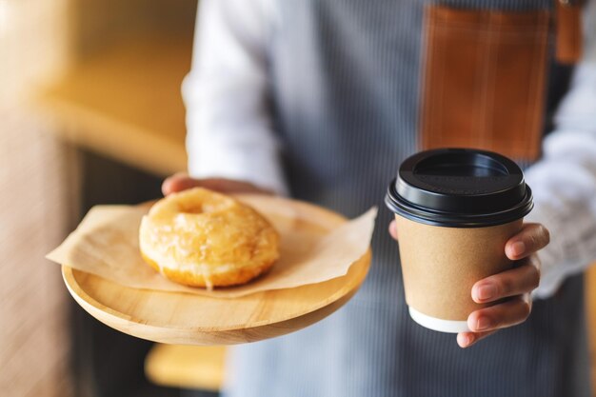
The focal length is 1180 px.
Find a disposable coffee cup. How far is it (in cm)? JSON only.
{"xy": [453, 228], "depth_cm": 67.8}
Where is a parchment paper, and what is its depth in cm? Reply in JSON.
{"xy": [287, 215], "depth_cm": 89.2}
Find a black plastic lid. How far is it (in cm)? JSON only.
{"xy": [459, 188], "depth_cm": 68.1}
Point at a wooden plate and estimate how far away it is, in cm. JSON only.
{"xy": [213, 311], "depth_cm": 74.9}
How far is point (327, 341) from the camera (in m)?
1.062
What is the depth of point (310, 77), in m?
1.029
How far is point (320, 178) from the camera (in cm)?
105.3
